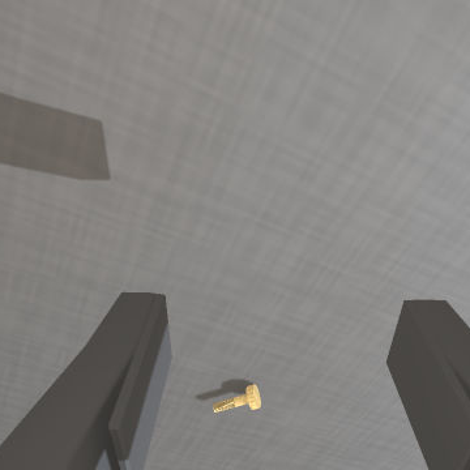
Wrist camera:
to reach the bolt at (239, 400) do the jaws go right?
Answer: No.
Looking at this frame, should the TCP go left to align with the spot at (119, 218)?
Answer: Yes.
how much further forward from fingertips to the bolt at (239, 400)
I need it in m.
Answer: 0.074
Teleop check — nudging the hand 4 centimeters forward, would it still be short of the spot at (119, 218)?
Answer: Yes.
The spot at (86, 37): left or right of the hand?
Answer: left
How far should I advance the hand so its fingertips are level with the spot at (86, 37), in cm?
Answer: 7.7
